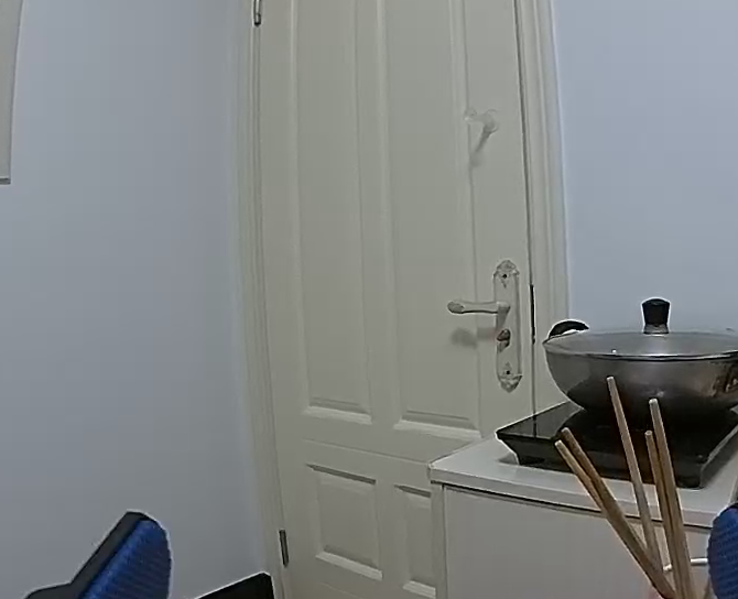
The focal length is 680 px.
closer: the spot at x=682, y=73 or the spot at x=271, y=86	The spot at x=682, y=73
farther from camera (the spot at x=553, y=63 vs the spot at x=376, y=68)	The spot at x=376, y=68
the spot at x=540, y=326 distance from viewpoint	1.3 m
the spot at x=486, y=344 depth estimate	1.4 m
